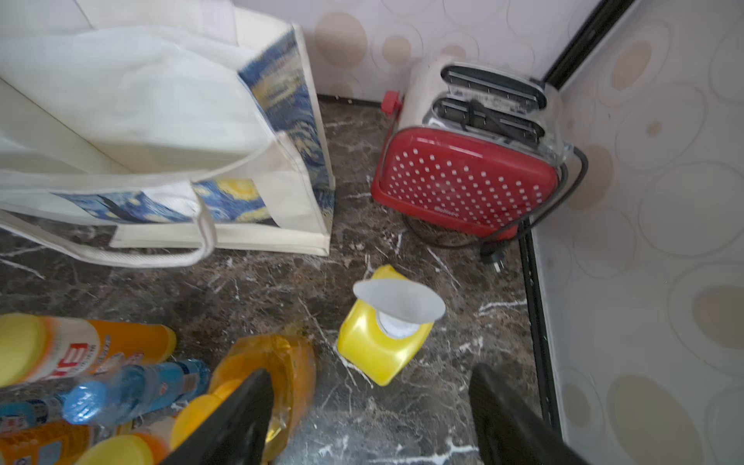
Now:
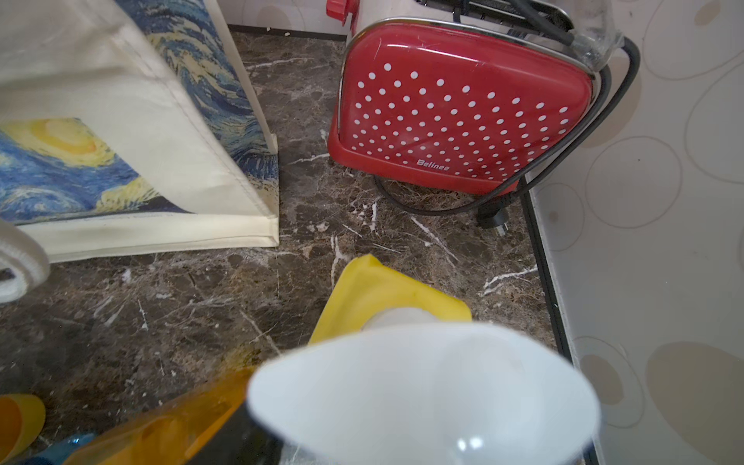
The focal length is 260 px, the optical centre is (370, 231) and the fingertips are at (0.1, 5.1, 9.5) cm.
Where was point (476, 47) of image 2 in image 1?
[474, 146]
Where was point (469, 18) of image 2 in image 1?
[471, 128]
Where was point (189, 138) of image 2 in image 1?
[300, 191]
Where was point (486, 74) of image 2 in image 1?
[479, 162]
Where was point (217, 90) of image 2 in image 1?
[309, 154]
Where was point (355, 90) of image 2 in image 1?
[393, 160]
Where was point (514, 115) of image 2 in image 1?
[501, 187]
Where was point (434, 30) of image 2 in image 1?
[447, 135]
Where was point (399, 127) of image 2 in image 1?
[422, 185]
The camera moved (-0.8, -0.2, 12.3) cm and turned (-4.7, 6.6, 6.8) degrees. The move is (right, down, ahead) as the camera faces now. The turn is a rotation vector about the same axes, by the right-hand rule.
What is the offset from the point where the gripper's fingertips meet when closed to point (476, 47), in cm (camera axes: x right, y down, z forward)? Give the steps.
In image 1: (474, 146)
Lens distortion: small
Corrected for the turn = (474, 146) rotated by (4.7, -6.6, -6.8) degrees = (432, 115)
Parallax in y = 115 - 47 = 68 px
Pixels from centre = 115 - 231 = -116 px
Depth = (focal length · move down - pixels from centre · move ahead) / parallax = (260 · (-0.2) - (-116) · 12.3) / 68 = (-52 - (-1426.8)) / 68 = 1374.8 / 68 = 20.2 cm
Right of the camera ≈ 8.3 cm
Down from the camera ≈ -13.3 cm
From the fingertips = (right, down, depth) - fingertips = (8.3, -13.3, 20.2) - (0.1, 5.1, 9.5) = (8.2, -18.4, 10.7) cm
Between the fingers? no
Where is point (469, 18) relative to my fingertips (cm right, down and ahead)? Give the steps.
In image 1: (471, 128)
Lens distortion: small
Corrected for the turn = (471, 128) rotated by (4.7, -6.6, -6.8) degrees = (427, 97)
Parallax in y = 97 - 18 = 79 px
Pixels from centre = 97 - 231 = -134 px
Depth = (focal length · move down - pixels from centre · move ahead) / parallax = (260 · (-0.2) - (-134) · 12.3) / 79 = (-52 - (-1648.2)) / 79 = 1596.2 / 79 = 20.2 cm
Right of the camera ≈ 7.7 cm
Down from the camera ≈ -15.4 cm
From the fingertips = (right, down, depth) - fingertips = (7.7, -15.4, 20.2) - (0.1, 5.1, 9.5) = (7.6, -20.5, 10.7) cm
Between the fingers? no
